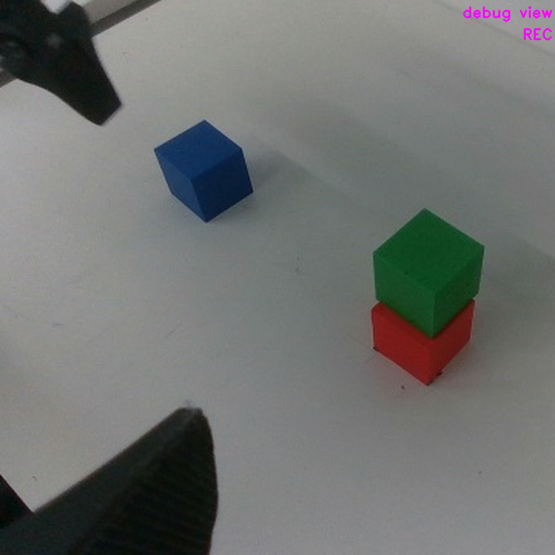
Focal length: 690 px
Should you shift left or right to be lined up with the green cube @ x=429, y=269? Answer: Right
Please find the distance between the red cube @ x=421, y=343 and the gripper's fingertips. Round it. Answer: 32cm
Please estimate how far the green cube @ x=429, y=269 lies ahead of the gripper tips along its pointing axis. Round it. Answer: 28cm
